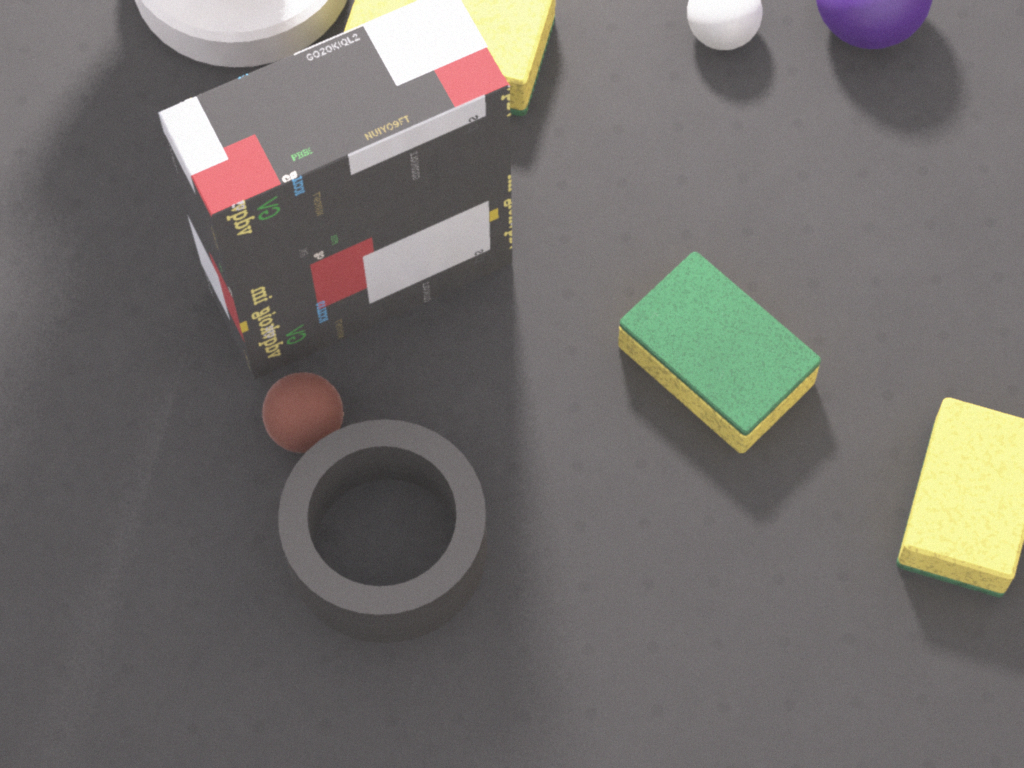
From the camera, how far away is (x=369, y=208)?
1.189 meters

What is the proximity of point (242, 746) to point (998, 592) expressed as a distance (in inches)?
15.66

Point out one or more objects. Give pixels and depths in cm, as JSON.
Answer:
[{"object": "ball", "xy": [301, 411], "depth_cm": 124.6}, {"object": "box", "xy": [348, 180], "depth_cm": 115.4}]

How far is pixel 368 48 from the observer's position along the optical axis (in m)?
1.156

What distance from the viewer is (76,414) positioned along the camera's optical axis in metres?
1.291

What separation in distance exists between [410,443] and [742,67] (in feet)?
1.036

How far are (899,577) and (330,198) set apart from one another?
360 mm

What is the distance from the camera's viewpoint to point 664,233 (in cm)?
133.2

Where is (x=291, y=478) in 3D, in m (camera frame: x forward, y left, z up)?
(1.224, 0.113, -0.048)

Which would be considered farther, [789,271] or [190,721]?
[789,271]

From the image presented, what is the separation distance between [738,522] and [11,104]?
480 millimetres

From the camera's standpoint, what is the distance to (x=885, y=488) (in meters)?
1.271

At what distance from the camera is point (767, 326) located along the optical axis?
127.5cm

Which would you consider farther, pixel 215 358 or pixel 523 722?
pixel 215 358

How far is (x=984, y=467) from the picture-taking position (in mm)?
1241

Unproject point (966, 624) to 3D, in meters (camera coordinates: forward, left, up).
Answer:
(1.241, -0.236, -0.125)

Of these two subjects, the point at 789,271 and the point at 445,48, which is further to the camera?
the point at 789,271

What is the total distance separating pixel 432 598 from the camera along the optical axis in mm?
1198
